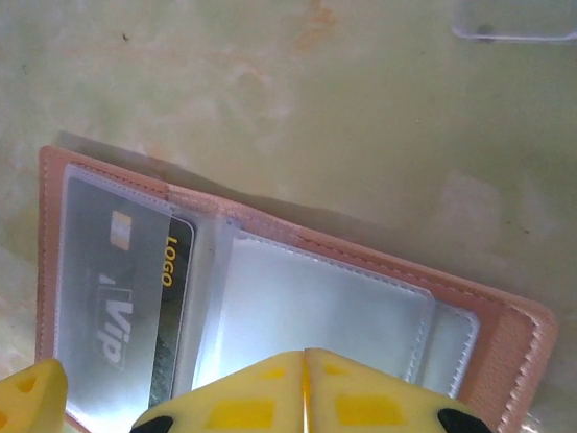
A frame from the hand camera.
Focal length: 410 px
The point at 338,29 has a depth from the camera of ten centimetres.
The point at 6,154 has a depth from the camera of sixteen centimetres.
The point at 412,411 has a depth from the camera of six centimetres.
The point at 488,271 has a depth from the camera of nine centimetres.
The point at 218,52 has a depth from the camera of eleven centimetres.
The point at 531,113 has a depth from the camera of eight centimetres.
